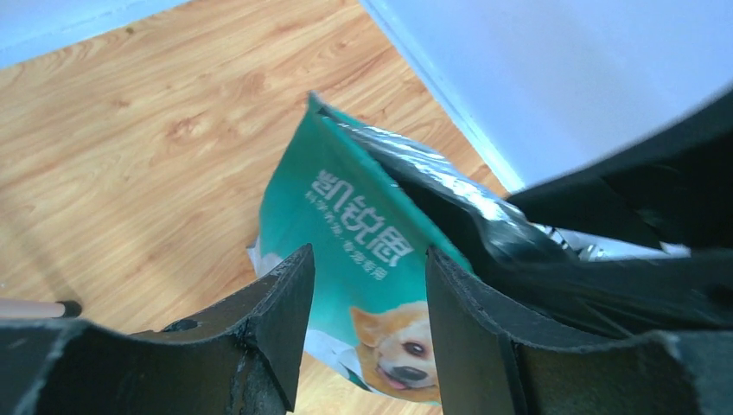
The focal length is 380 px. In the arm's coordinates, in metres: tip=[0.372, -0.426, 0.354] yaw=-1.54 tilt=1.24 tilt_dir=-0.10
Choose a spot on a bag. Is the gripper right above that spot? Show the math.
Bag: pixel (370, 198)
Where the gripper would land: (268, 309)
Offset right in the image: about -0.002 m
Offset up in the image: about 0.022 m
Image right, in the arm's axes = (cos(yaw), sin(yaw)) = (cos(-1.54), sin(-1.54)) = (0.031, -1.000)
Image up, in the arm's axes = (-sin(yaw), cos(yaw)) = (1.000, 0.031)
Move = offset right * image right + offset up * image up = -0.002 * (0.031, -1.000) + 0.022 * (1.000, 0.031) = (0.022, 0.003) m
New position = tip + move = (0.372, -0.426) + (0.022, 0.003) = (0.394, -0.423) m
Length of the move = sqrt(0.022^2 + 0.003^2) = 0.022 m
Lined up (within 0.02 m)? 0.022 >= 0.02, so no
